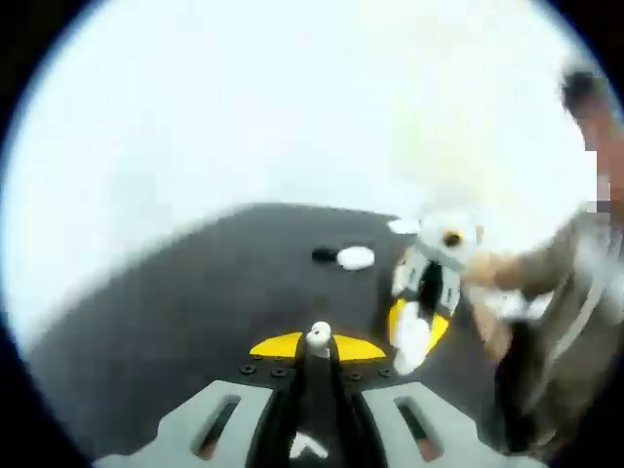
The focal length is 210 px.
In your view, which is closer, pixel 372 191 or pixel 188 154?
pixel 188 154

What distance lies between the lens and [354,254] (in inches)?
13.06

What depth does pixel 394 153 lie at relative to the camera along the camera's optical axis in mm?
631

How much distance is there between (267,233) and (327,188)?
0.37m

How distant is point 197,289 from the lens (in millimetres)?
274

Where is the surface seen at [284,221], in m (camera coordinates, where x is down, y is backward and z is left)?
(-0.053, -0.567, 0.098)

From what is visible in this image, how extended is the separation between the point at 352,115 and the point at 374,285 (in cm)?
61.2

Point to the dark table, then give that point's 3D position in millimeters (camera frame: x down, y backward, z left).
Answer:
[195, 292], at (78, -264, 187)

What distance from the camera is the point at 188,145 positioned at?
0.47 metres

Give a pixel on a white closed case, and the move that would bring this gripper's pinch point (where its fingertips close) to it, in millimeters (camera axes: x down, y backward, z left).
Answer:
[356, 257], offset (-23, -205, -62)

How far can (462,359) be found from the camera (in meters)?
0.15

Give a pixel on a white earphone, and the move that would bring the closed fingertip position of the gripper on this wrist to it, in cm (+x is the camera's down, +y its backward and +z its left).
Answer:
[319, 336], offset (1.0, 0.3, -0.3)

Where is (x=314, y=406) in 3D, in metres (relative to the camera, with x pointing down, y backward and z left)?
(0.134, -0.128, 0.004)

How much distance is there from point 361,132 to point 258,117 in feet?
1.43

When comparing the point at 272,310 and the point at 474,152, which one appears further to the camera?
the point at 474,152

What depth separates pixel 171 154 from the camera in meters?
0.43

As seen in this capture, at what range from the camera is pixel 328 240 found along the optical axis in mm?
439

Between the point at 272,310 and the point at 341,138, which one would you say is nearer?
the point at 272,310

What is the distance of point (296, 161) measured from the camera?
0.76 m

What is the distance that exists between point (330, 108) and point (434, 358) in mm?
773
